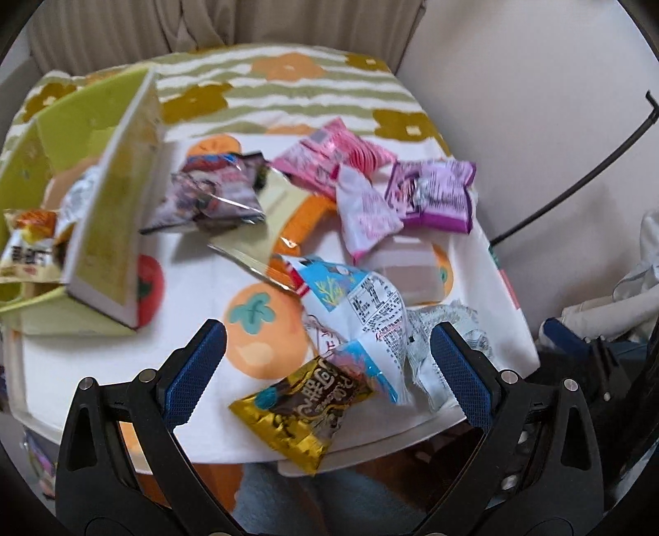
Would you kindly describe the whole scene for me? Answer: Several shiny packets in colours such as pink, purple, gold and blue-and-white lie on a white table covering printed with fruit-like shapes, and an open green box on the left holds more items. Behind them is a cloth with green and white stripes and yellow and orange flowers, next to a plain pale wall. The black gripper's two jaws with blue pads reach in from the bottom, and a person's jeans-clad leg seems to be visible below the table edge.
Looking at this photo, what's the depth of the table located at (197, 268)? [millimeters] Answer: The range from the camera to the table located at (197, 268) is 240 millimeters.
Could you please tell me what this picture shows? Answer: A two-jawed gripper is held over a small table scattered with colourful snack packets, with an open green box on the left.
